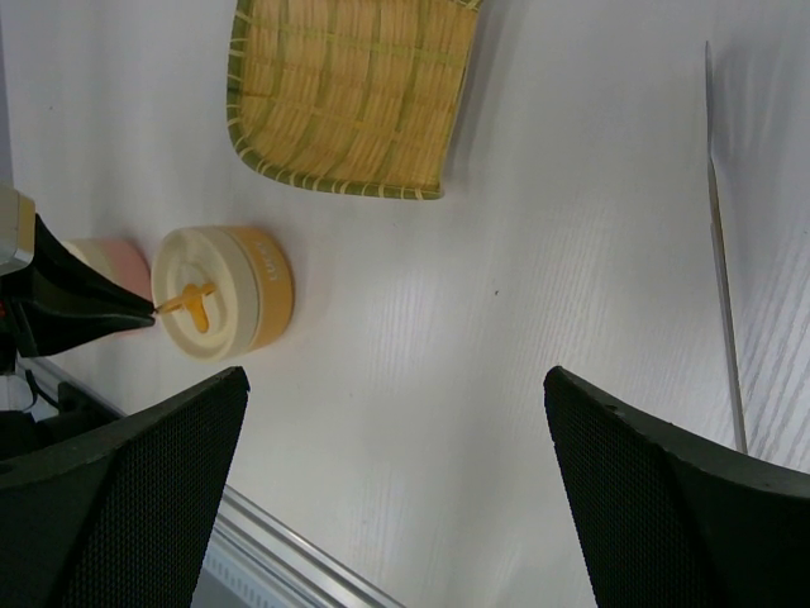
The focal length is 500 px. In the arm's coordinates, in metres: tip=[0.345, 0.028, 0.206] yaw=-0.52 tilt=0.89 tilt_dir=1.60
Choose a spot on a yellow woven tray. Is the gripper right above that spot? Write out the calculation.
Yellow woven tray: at (344, 88)
Going straight down, the gripper lands at: (562, 302)
Gap right in the picture: about -0.164 m
Gap up in the picture: about 0.149 m
Picture right, in the arm's axes = (cos(yaw), sin(yaw)) = (cos(-0.52), sin(-0.52)) = (0.868, -0.497)
Picture up, in the arm's axes = (-sin(yaw), cos(yaw)) = (0.497, 0.868)
Move = gap right * picture right + gap up * picture up = -0.164 * (0.868, -0.497) + 0.149 * (0.497, 0.868) = (-0.068, 0.211) m
Target = tip + move = (0.345, 0.028) + (-0.068, 0.211) = (0.277, 0.239) m
Distance to move = sqrt((-0.068)^2 + 0.211^2) = 0.222 m
Lined up (within 0.02 m)? 0.222 >= 0.02, so no
